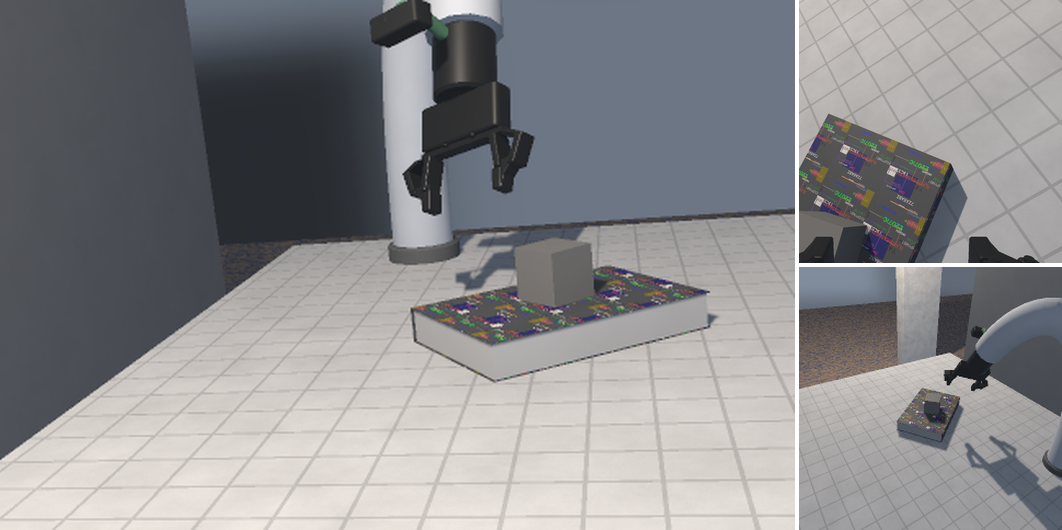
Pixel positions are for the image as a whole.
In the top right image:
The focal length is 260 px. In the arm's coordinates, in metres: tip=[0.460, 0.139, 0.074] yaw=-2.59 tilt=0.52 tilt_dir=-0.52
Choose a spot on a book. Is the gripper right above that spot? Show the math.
Book: pixel (864, 192)
Spot straight below the gripper: (932, 236)
Error right in the picture ≈ -0.061 m
Error up in the picture ≈ 0.041 m
Picture right, in the arm's axes = (cos(yaw), sin(yaw)) = (cos(-2.59), sin(-2.59)) = (-0.852, -0.524)
Picture up, in the arm's axes = (-sin(yaw), cos(yaw)) = (0.524, -0.852)
Move = error right · picture right + error up · picture up = -0.061 · (-0.852, -0.524) + 0.041 · (0.524, -0.852) = (0.073, -0.003) m
New position = tip + move = (0.460, 0.139) + (0.073, -0.003) = (0.533, 0.136) m
Distance to move = √(0.073² + (-0.003)²) = 0.073 m
Lined up (within 0.02 m)? 0.073 ≥ 0.02, so no
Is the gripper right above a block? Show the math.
Block: pixel (823, 226)
Spot straight below the gripper: (932, 236)
Error right in the picture ≈ -0.073 m
Error up in the picture ≈ 0.011 m
Picture right, in the arm's axes = (cos(yaw), sin(yaw)) = (cos(-2.59), sin(-2.59)) = (-0.852, -0.524)
Picture up, in the arm's axes = (-sin(yaw), cos(yaw)) = (0.524, -0.852)
Move = error right · picture right + error up · picture up = -0.073 · (-0.852, -0.524) + 0.011 · (0.524, -0.852) = (0.068, 0.029) m
New position = tip + move = (0.460, 0.139) + (0.068, 0.029) = (0.528, 0.168) m
Distance to move = √(0.068² + 0.029²) = 0.074 m
Lined up (within 0.02 m)? 0.074 ≥ 0.02, so no
